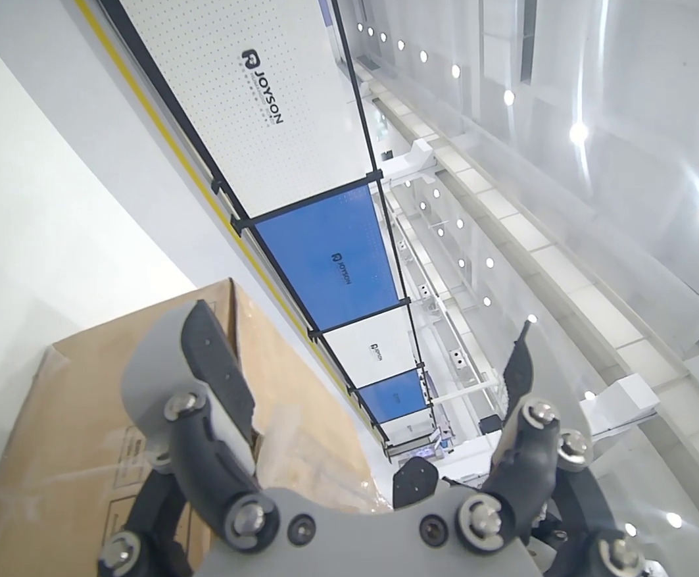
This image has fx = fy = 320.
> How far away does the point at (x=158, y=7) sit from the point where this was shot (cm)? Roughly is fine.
approx. 156 centimetres
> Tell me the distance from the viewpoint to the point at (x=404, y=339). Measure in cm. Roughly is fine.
approx. 376 centimetres
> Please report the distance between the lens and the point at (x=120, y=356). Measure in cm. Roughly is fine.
approx. 21 centimetres
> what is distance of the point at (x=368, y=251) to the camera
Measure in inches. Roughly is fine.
approx. 110 inches
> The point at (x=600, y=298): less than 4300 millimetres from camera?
no
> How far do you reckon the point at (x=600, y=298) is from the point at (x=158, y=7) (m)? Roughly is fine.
approx. 8.37 metres
